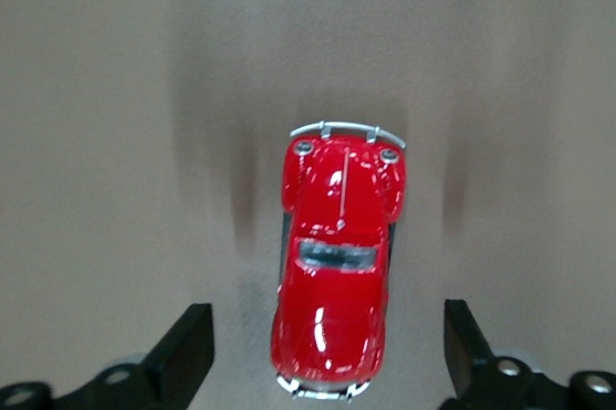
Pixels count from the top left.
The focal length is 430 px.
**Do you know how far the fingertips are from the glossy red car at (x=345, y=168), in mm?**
60 mm

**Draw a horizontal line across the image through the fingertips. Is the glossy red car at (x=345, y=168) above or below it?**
above

